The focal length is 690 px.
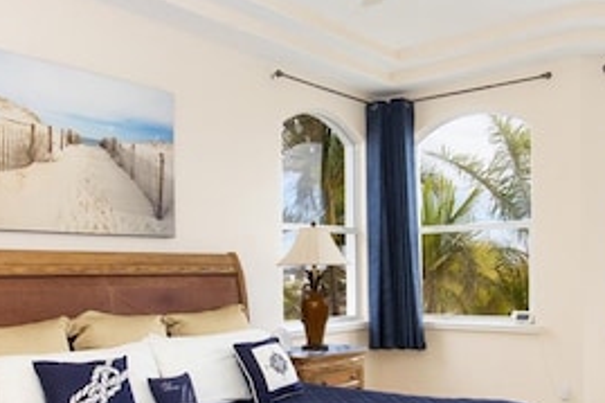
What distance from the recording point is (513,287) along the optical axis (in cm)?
548

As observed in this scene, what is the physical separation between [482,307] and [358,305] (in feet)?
3.41

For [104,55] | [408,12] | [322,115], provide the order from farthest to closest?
[322,115], [408,12], [104,55]

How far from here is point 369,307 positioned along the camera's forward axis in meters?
5.75

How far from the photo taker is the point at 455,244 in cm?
582

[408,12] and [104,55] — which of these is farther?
[408,12]

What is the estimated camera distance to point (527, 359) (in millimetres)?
5179

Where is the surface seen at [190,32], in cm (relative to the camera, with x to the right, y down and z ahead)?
(-70, -103, 446)

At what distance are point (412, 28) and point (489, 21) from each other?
52 cm

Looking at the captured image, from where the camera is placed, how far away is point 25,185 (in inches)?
139

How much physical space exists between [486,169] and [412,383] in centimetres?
190

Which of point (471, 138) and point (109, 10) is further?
point (471, 138)

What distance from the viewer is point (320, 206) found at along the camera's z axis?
5.70 meters

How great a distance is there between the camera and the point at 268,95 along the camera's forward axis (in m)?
5.02

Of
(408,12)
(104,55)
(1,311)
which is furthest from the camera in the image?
(408,12)

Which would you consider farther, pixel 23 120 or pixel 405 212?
pixel 405 212

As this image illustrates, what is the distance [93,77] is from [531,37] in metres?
2.98

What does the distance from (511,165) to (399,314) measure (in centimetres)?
150

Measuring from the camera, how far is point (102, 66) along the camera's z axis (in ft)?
13.0

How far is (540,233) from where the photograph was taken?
17.1 feet

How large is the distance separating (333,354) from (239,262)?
2.87 ft

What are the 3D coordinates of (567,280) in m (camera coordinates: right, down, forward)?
(1.98, 0.60, 5.05)

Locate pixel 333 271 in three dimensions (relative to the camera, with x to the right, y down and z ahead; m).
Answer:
(0.27, 0.60, 5.71)
